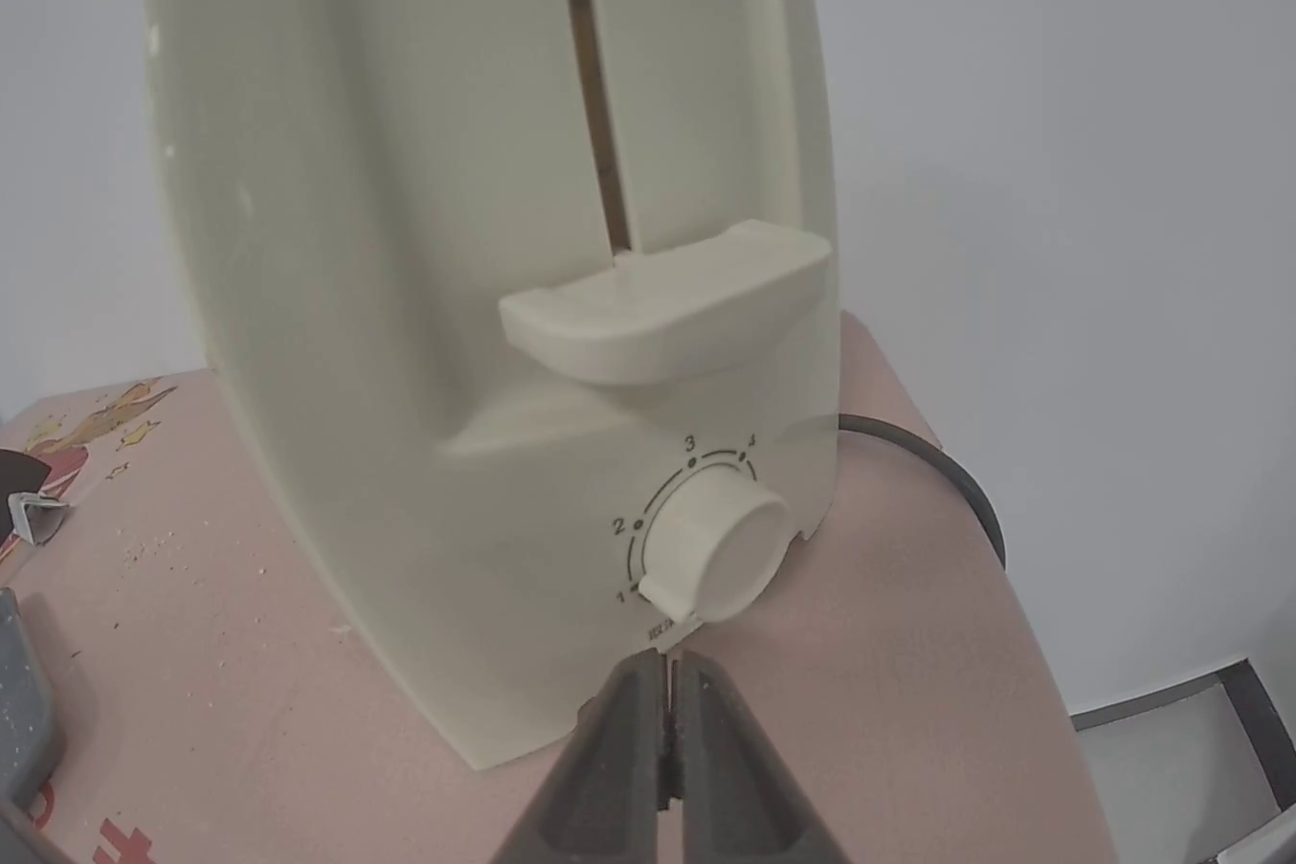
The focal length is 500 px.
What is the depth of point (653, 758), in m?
0.061
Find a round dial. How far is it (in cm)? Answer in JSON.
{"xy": [722, 530], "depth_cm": 8.2}
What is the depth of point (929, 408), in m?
0.324
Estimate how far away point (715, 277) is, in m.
0.063
